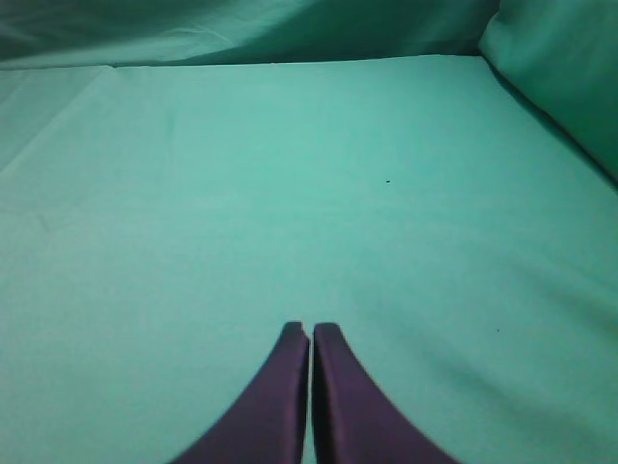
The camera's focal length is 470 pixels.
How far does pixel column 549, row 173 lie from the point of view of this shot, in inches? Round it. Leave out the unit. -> 16
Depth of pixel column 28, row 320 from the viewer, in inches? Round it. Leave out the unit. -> 12
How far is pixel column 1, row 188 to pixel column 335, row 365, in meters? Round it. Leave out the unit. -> 0.46
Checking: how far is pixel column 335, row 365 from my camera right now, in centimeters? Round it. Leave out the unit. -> 9
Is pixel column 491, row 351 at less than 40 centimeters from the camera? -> yes
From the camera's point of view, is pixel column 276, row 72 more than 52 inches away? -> no
